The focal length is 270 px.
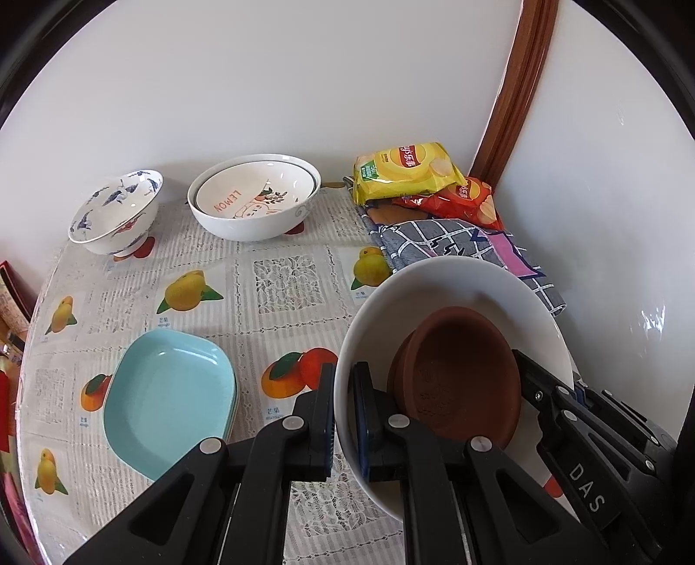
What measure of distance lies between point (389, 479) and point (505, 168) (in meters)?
0.687

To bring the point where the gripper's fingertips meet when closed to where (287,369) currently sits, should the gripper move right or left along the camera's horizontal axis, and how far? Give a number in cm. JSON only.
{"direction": "left", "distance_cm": 5.7}

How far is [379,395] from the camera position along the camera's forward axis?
0.302 ft

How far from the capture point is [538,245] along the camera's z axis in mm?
469

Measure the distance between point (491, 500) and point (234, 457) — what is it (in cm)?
7.1

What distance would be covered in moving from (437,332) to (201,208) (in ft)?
1.162

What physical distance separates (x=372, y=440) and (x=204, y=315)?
272mm

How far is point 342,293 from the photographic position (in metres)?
0.328

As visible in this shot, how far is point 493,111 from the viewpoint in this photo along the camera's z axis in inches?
16.74

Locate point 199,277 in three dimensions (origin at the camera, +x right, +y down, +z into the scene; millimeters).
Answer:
(-181, -32, 301)

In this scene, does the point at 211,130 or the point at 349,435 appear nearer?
the point at 349,435

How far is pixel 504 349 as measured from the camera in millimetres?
114

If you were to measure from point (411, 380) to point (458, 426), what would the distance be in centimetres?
4.5

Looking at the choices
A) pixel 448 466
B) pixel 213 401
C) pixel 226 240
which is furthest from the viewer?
pixel 226 240

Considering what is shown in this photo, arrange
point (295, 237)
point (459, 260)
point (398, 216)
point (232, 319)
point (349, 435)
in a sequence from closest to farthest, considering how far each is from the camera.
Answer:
point (349, 435)
point (459, 260)
point (232, 319)
point (295, 237)
point (398, 216)

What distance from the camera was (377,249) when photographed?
0.368m

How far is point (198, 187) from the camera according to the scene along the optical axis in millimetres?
337

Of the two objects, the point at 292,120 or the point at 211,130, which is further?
the point at 292,120

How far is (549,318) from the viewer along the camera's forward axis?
0.109 meters

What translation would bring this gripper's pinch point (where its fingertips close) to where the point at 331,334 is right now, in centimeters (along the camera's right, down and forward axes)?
(-1.3, 0.1, 16.1)

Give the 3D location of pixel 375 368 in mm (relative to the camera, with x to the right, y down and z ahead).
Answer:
(14, 29, 113)

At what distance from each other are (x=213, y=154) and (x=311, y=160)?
0.186 metres

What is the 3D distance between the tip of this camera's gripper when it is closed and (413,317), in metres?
0.044

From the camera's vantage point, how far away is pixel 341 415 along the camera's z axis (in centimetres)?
8.6

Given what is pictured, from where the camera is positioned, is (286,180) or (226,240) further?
(286,180)

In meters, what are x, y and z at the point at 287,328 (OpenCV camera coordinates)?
(-0.062, 0.028, 0.289)

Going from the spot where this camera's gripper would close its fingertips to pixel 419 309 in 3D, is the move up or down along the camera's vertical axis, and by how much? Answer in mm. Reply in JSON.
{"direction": "up", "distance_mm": 31}
